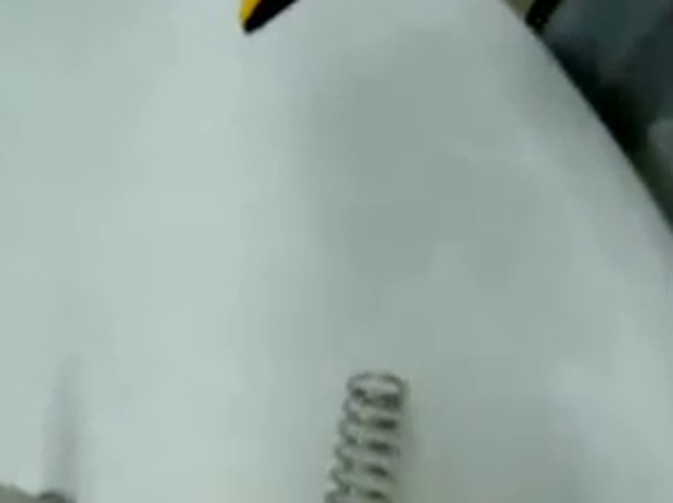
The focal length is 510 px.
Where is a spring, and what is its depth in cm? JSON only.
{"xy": [366, 460], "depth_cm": 12.5}
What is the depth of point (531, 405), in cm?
13.4
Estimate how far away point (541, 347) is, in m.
0.14
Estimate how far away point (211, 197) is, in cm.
17.7
